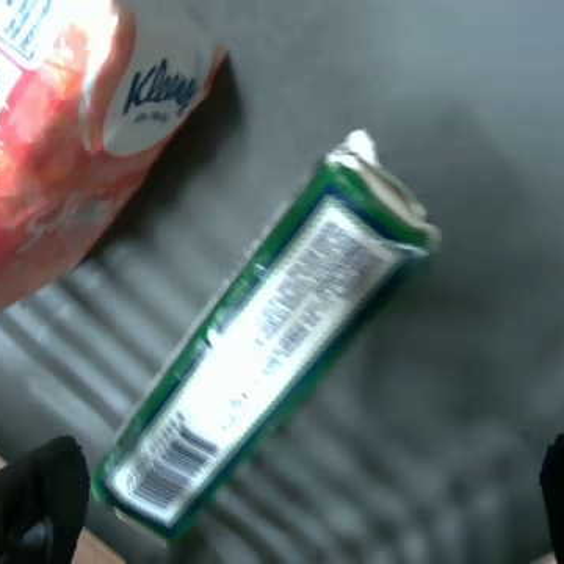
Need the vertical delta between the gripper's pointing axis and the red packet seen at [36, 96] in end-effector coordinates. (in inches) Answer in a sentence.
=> Measured in the wrist cam image, the red packet seen at [36, 96]'s vertical distance from the end effector's aim line is 2.5 in up.
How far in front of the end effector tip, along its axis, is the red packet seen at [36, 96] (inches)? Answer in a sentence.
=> Along the gripper's pointing direction, the red packet seen at [36, 96] lies ahead of the fingertips by 0.2 in.
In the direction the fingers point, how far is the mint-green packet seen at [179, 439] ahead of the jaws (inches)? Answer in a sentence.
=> The forward distance from the fingertips along the gripper's pointing direction to the mint-green packet seen at [179, 439] is 0.5 in.
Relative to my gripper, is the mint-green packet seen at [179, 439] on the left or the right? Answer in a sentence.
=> The side of the gripper that the mint-green packet seen at [179, 439] is on is the left.
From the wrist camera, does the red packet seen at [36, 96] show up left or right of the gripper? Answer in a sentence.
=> With the gripper as reference, the red packet seen at [36, 96] sits to the left.
